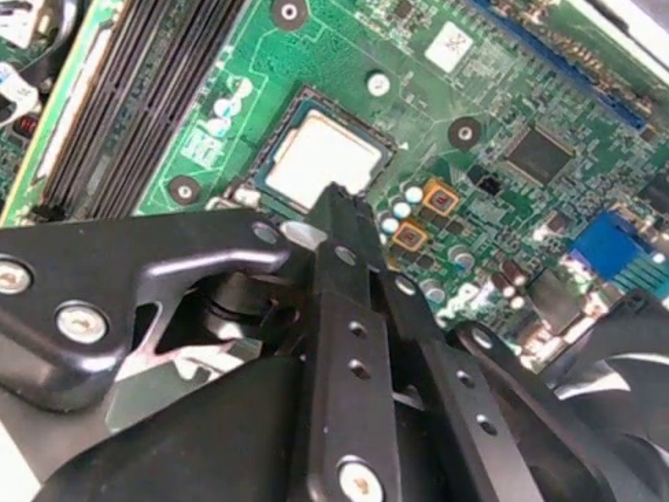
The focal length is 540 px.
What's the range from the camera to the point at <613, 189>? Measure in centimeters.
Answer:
22
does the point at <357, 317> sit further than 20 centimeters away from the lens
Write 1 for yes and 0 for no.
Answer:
0
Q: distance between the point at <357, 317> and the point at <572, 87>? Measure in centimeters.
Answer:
14
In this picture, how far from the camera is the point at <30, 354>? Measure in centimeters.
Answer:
6
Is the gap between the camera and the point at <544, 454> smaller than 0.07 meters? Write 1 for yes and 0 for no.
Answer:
0
